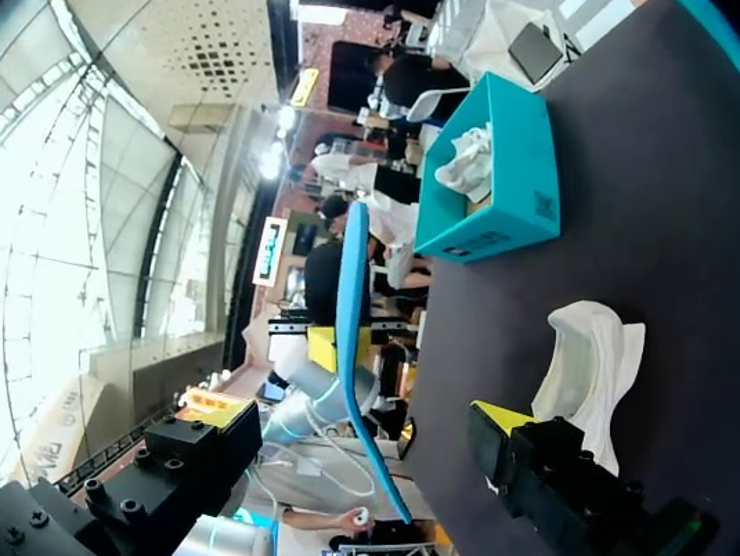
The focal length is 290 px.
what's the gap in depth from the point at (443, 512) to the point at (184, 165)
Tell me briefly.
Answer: Something like 468cm.
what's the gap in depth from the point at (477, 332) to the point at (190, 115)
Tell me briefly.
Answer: Something like 402cm.
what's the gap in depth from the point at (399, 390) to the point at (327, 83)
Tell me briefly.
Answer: Something like 335cm.
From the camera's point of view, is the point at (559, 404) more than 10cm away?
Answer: Yes.
